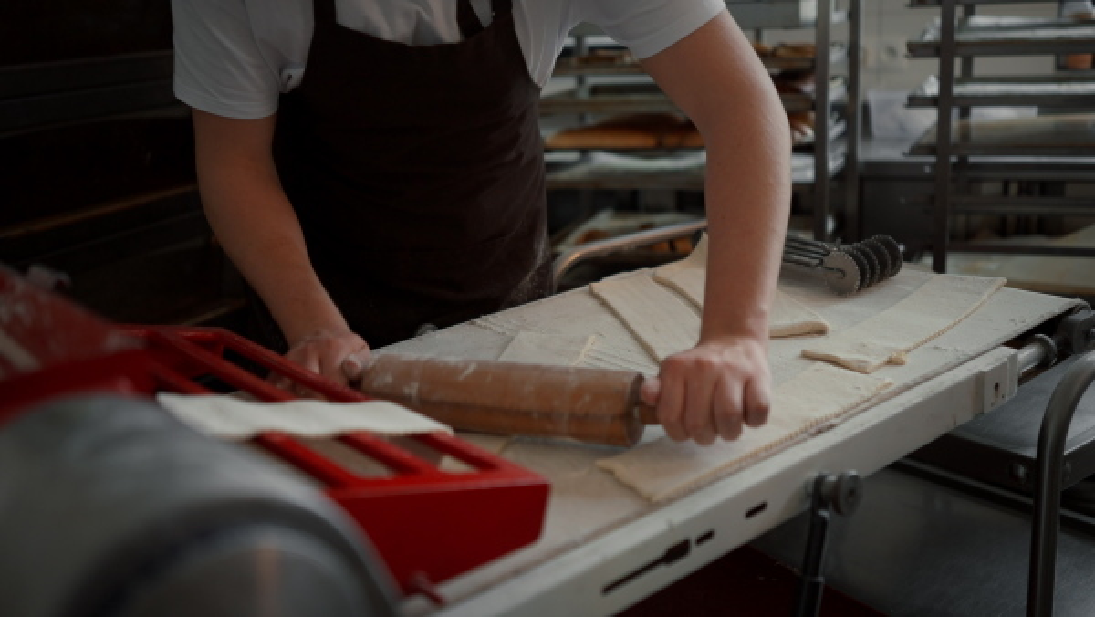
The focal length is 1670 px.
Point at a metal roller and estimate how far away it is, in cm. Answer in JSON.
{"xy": [847, 261], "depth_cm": 196.6}
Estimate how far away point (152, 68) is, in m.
2.751
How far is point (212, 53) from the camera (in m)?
1.850
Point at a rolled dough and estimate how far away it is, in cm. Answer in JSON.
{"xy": [776, 435], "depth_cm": 153.4}
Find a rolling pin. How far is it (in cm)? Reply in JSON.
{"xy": [515, 398], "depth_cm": 152.4}
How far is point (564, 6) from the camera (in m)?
1.963
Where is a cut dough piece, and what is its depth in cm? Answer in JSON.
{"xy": [294, 415], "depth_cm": 137.6}
